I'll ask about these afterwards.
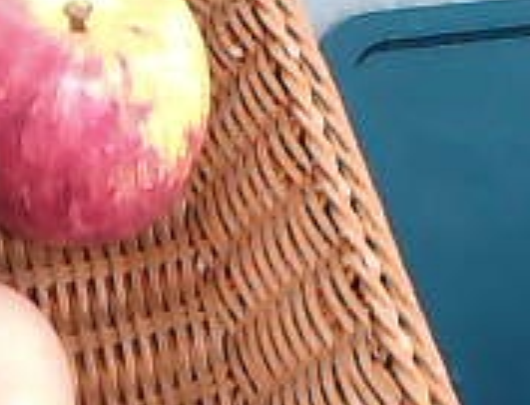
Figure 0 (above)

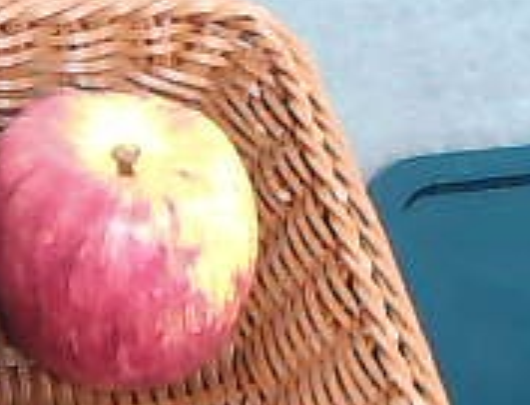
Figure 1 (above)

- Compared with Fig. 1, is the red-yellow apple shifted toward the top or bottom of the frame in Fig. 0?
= top
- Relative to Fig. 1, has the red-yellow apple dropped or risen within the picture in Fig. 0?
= risen
